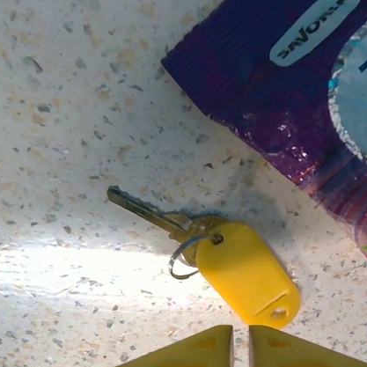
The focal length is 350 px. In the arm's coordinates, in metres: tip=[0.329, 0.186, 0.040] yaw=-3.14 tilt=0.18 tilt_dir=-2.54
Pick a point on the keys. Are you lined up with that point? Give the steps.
Keys: at (226, 261)
Spot straight below the gripper: (231, 298)
Gap right in the image ≈ -0.001 m
Gap up in the image ≈ 0.013 m
Image right, in the arm's axes = (cos(yaw), sin(yaw)) = (cos(-3.14), sin(-3.14)) = (-1.000, -0.002)
Image up, in the arm's axes = (-sin(yaw), cos(yaw)) = (0.002, -1.000)
Move = gap right × image right + gap up × image up = -0.001 × (-1.000, -0.002) + 0.013 × (0.002, -1.000) = (0.001, -0.013) m
New position = tip + move = (0.329, 0.186) + (0.001, -0.013) = (0.330, 0.173) m
Distance to move = √(0.001² + (-0.013)²) = 0.013 m
Lined up (within 0.02 m)? 0.013 < 0.02, so yes
